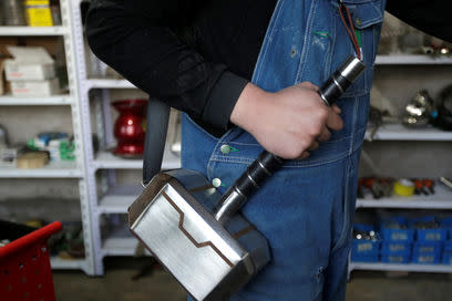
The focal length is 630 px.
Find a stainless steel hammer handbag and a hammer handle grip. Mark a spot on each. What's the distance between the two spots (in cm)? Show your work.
Stainless steel hammer handbag: at (206, 211), depth ~ 96.1 cm
Hammer handle grip: at (275, 161), depth ~ 95.9 cm
Gap in the image plane ~ 13.1 cm
Depth gap = 96.1 - 95.9 = 0.2 cm
Distance = sqrt(gap in the image plane**2 + depth gap**2) = sqrt(13.1**2 + 0.2**2) = 13.1 cm
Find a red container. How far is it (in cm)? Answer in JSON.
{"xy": [130, 127], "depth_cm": 207.2}
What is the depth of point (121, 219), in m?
2.48
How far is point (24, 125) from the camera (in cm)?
237.4
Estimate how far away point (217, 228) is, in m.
0.95
